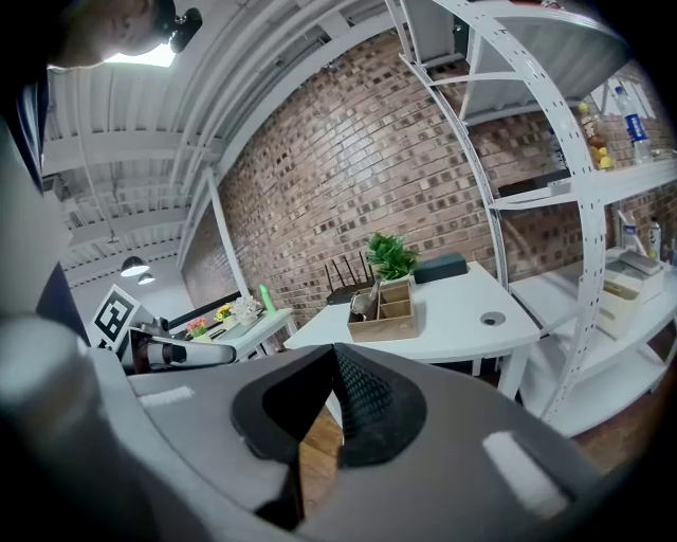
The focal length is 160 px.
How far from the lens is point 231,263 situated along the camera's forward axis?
1518 millimetres

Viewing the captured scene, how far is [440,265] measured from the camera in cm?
63.8

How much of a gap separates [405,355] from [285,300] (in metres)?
1.316

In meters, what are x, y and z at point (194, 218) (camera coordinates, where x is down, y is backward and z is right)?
(-0.879, -2.262, -2.606)

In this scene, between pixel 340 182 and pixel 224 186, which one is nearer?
pixel 340 182

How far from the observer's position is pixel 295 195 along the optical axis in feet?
3.581

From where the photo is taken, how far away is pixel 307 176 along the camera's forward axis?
1.003 m

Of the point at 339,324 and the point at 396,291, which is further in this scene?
the point at 339,324

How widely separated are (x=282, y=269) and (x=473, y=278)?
4.347 feet

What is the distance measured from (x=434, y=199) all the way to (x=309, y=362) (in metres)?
0.880

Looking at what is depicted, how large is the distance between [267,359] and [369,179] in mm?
946

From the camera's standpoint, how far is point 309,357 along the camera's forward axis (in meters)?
0.086

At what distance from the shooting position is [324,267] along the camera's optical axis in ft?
3.750

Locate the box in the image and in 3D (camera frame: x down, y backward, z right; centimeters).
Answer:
(385, 321), at (14.3, -40.1, 12.6)

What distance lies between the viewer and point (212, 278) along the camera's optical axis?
8.124ft

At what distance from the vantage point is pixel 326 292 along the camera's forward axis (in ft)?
3.928

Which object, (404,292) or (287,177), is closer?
(404,292)

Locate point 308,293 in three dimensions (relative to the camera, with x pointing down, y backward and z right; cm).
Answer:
(22.0, -129.3, -24.3)
